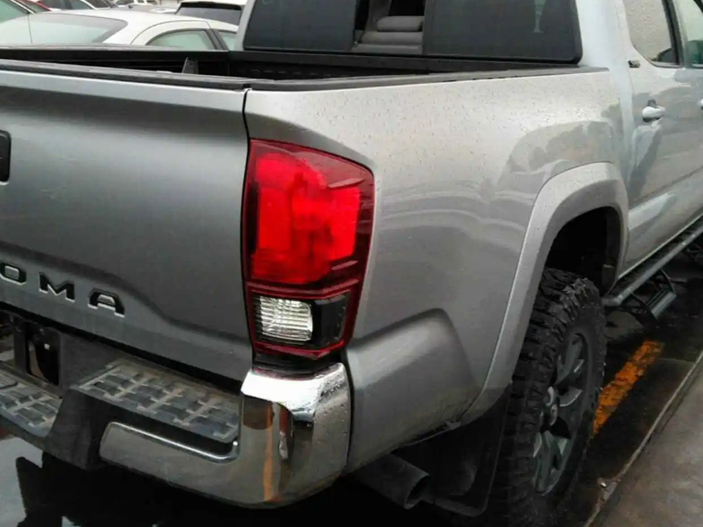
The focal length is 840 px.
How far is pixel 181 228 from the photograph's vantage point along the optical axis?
5.97 feet

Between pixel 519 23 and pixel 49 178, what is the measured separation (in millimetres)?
1980

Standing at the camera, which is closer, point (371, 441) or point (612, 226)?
point (371, 441)

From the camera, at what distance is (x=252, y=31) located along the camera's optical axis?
4065 millimetres

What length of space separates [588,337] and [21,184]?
1857 millimetres

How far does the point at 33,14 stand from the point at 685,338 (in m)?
5.39

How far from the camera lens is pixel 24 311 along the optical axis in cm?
227

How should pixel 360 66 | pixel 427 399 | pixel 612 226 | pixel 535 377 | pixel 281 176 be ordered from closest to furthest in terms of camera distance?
pixel 281 176, pixel 427 399, pixel 535 377, pixel 612 226, pixel 360 66

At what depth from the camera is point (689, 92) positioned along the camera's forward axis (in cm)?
383

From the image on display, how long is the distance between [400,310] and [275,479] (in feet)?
1.53

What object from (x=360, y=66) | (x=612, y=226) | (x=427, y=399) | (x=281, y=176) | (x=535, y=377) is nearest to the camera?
(x=281, y=176)

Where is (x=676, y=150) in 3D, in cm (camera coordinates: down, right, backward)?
(-49, 141, -374)

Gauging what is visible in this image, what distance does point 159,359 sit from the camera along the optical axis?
2.04m

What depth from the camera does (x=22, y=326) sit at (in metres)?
2.30

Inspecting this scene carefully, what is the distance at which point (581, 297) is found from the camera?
2.70 metres

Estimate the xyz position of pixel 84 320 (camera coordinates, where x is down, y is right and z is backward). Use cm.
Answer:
(15, -68, -210)

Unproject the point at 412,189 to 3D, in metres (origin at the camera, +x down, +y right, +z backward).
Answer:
(-0.17, 0.14, -1.89)

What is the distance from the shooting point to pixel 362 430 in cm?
187

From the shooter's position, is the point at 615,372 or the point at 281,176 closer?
the point at 281,176

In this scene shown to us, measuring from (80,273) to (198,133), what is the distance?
1.78 ft

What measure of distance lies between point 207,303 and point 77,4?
1962cm

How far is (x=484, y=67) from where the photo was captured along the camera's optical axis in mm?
3305

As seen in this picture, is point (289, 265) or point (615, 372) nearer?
point (289, 265)
